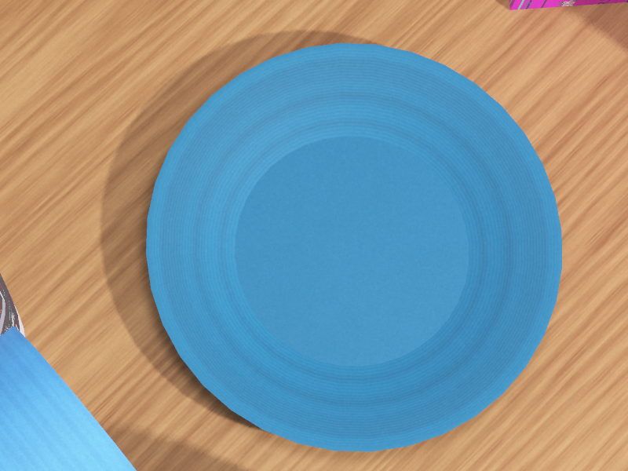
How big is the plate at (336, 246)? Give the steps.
Actual span ≈ 21.8 cm
Endpoints: (147, 242), (561, 252)
Span in the image = √((561 − 147)² + (252 − 242)²) = 414 px
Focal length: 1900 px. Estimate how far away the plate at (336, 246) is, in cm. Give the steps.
Depth = focal length × actual span ÷ span in the image = 1900 × 21.8 ÷ 414 = 100.0 cm
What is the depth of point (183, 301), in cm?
99.1
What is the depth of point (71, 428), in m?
0.67
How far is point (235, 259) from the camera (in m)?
1.01
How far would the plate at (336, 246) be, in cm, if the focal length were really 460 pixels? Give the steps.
Depth = focal length × actual span ÷ span in the image = 460 × 21.8 ÷ 414 = 24.2 cm
